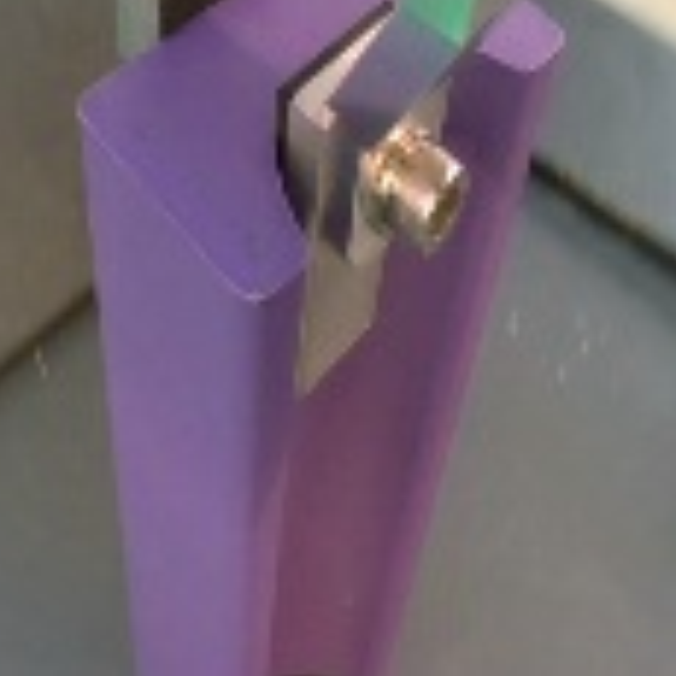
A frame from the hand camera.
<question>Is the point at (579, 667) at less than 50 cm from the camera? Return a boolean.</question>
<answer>true</answer>
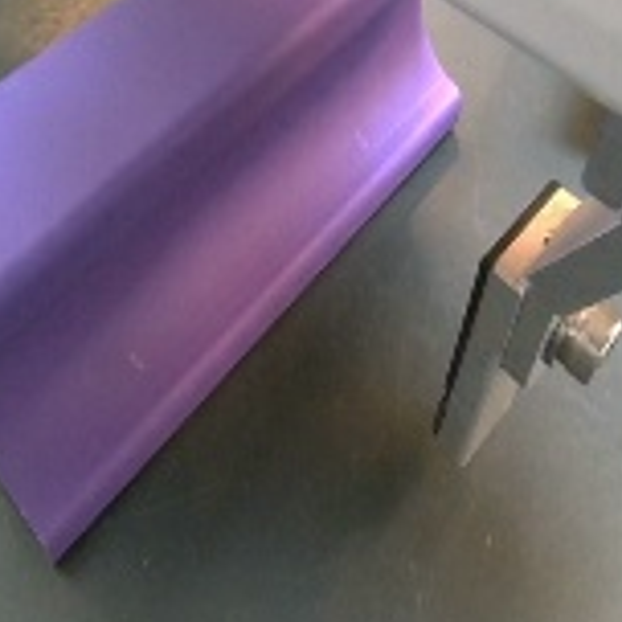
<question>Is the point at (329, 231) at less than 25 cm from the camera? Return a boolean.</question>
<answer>true</answer>
